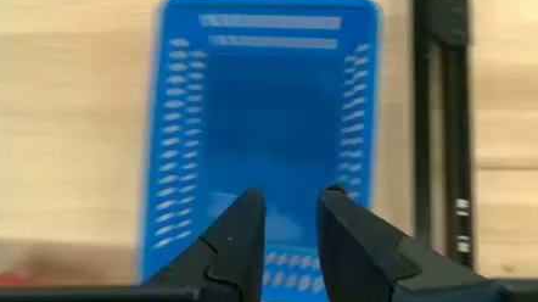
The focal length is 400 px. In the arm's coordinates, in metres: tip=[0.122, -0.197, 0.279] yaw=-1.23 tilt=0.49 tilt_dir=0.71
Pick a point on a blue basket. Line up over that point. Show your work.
Blue basket: pixel (264, 102)
Spot straight below the gripper: (313, 186)
Offset right in the picture: about -0.031 m
Offset up in the picture: about 0.053 m
Picture right, in the arm's axes = (cos(yaw), sin(yaw)) = (cos(-1.23), sin(-1.23)) = (0.334, -0.942)
Picture up, in the arm's axes = (-sin(yaw), cos(yaw)) = (0.942, 0.334)
Move = offset right * picture right + offset up * picture up = -0.031 * (0.334, -0.942) + 0.053 * (0.942, 0.334) = (0.040, 0.047) m
Goal = tip + move = (0.122, -0.197) + (0.040, 0.047) = (0.162, -0.150) m
Length of the move = sqrt(0.040^2 + 0.047^2) = 0.062 m
Lined up before moving (within 0.02 m)? 0.062 >= 0.02, so no
